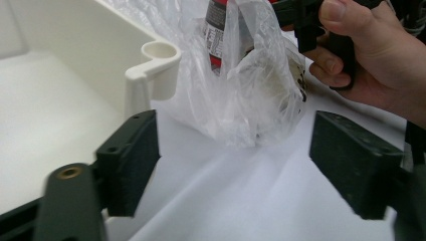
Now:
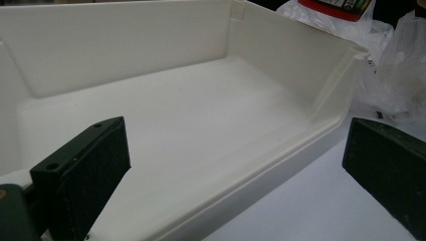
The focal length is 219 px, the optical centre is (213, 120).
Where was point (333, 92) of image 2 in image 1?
hidden
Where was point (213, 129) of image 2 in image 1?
out of view
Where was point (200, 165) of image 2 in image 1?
out of view
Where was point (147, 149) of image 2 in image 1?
out of view
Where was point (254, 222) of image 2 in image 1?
out of view
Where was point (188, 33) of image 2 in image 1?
out of view
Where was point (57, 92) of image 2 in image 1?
out of view
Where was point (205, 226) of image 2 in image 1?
out of view
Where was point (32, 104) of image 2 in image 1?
out of view
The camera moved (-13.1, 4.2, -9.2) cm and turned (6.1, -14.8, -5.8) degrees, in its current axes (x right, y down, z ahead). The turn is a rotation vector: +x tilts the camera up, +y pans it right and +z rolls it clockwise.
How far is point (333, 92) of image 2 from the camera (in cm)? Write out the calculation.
In image 1: hidden, so can't triangulate
Depth by eye ≈ 21.6 cm
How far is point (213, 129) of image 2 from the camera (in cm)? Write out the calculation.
In image 1: out of view, so can't triangulate
Depth by eye ≈ 21.7 cm
